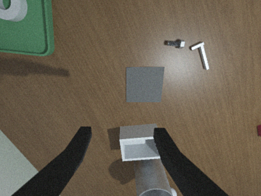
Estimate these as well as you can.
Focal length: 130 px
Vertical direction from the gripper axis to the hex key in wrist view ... up
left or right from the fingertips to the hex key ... right
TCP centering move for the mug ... right by 6 cm, down by 20 cm
